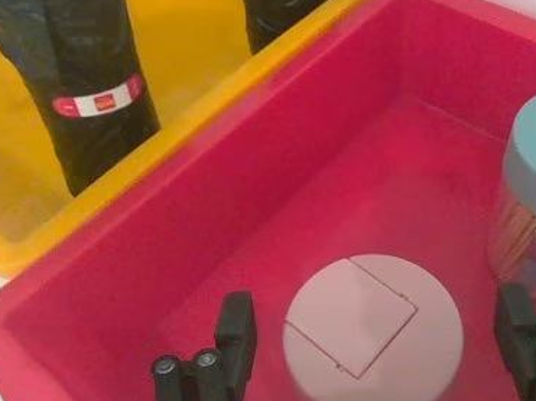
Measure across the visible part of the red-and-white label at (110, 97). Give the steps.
Physical size ≈ 3.5 cm
Opposite edges: (58, 113), (144, 87)
Size in the image = √((144 − 58)² + (113 − 87)²) = 90 px
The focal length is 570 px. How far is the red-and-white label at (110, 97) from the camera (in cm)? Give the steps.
Distance = focal length × physical size / size in the image = 570 × 3.5 / 90 = 22.2 cm
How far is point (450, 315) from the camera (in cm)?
15.8
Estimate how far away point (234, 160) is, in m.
0.24
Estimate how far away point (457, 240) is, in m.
0.27
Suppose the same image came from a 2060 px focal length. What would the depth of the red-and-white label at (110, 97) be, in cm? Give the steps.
Distance = focal length × physical size / size in the image = 2060 × 3.5 / 90 = 80.1 cm
